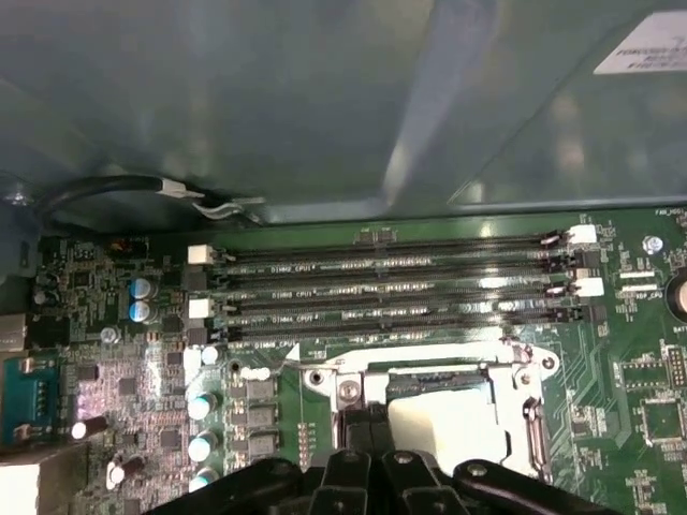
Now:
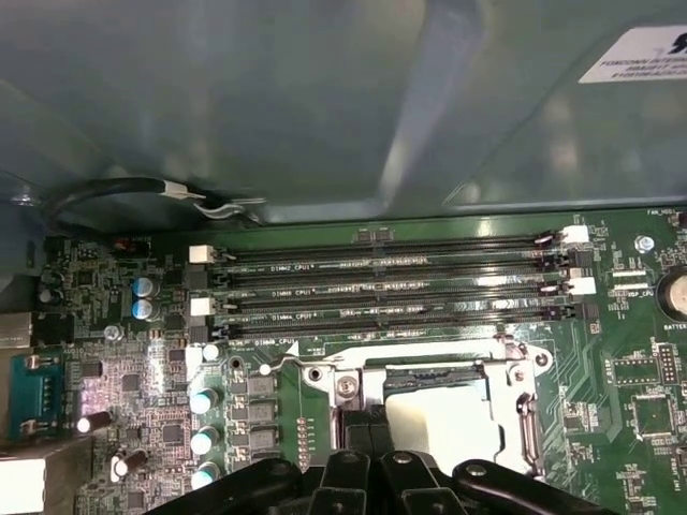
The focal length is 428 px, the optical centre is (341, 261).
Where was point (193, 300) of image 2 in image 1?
[192, 302]
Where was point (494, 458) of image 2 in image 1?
[500, 463]
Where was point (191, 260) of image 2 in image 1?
[190, 260]
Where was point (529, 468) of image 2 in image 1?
[536, 474]
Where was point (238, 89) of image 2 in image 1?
[238, 81]
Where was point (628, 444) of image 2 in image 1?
[637, 450]
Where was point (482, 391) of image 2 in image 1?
[487, 394]
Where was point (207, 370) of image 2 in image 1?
[206, 374]
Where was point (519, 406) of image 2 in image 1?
[525, 410]
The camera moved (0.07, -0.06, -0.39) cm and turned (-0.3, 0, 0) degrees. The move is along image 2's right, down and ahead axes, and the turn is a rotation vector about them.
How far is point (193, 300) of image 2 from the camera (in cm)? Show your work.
Same point in image 1: (192, 302)
Lens distortion: small
Without the rotation = (192, 302) rotated by (0.3, 0, 0) degrees = (192, 300)
Shift in x = 192 - 193 = -1 px, too small to triangulate
Depth by eye ≈ 15.9 cm
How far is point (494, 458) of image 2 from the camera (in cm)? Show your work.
Same point in image 1: (500, 463)
Lens distortion: small
Without the rotation = (500, 463) rotated by (0.3, 0, 0) degrees = (500, 460)
Shift in x = 500 - 494 = 6 px, too small to triangulate
Depth by eye ≈ 16.5 cm
